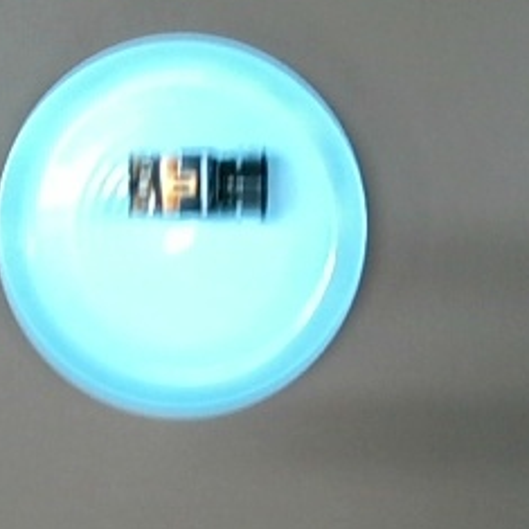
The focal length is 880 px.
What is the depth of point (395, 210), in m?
0.438
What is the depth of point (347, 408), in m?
0.454
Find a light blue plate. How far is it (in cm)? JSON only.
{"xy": [172, 316], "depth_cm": 45.0}
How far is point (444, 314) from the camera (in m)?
0.442
